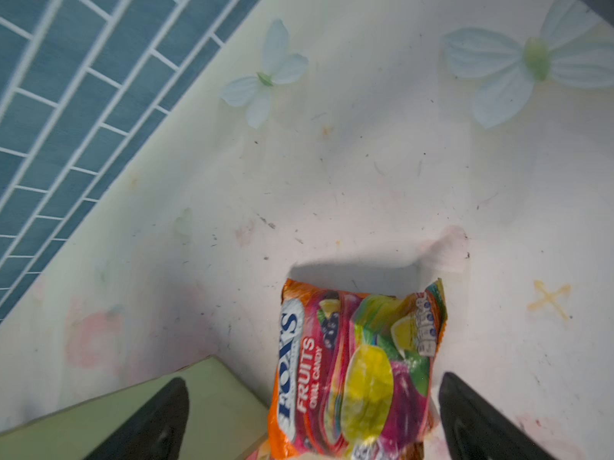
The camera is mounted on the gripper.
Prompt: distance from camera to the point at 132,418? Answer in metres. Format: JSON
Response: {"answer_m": 0.071}

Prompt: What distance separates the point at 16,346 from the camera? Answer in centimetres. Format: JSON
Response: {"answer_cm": 53.4}

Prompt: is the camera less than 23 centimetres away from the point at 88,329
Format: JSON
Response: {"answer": false}

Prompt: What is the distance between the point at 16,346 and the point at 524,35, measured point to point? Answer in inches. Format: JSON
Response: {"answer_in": 36.0}

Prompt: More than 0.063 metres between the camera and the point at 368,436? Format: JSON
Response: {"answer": true}

